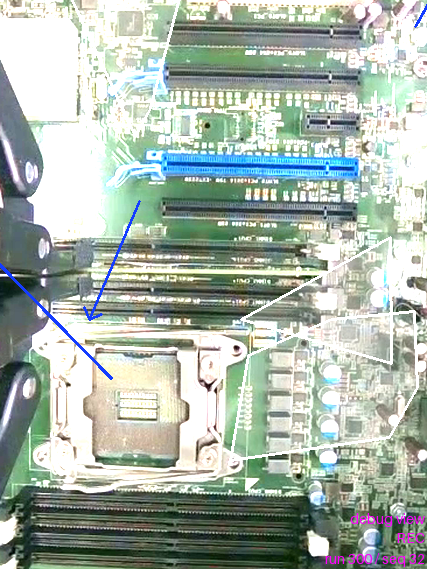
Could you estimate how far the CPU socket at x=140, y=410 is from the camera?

about 22.9 cm

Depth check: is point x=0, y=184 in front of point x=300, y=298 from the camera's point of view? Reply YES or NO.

YES

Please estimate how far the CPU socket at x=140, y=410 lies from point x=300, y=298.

about 9.4 cm

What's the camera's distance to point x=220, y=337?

about 22.4 cm

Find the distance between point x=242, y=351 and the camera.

about 22.6 cm

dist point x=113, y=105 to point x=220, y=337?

about 12.3 cm

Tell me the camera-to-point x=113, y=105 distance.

about 21.5 cm

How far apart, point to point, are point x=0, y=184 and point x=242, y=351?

about 15.5 cm

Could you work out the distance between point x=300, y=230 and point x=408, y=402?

about 10.0 cm

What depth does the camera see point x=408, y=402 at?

about 22.7 cm

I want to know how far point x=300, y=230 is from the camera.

about 21.8 cm

